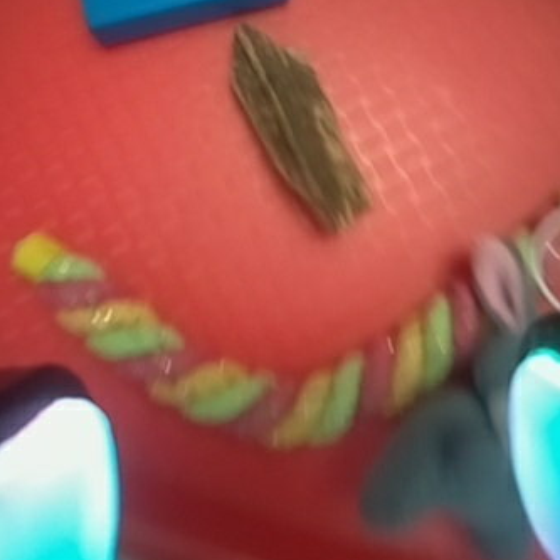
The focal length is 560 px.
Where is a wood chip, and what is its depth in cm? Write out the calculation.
Location: (276, 86)
Opposite edges: (247, 26), (347, 226)
Size in pixels = √((347 - 247)² + (226 - 26)²) = 224 px
True size ≈ 6.6 cm
Depth = focal length × true size / size in pixels = 560 × 6.6 / 224 = 16.5 cm
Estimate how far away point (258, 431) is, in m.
0.150
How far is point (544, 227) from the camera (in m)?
0.161
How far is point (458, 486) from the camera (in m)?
0.135
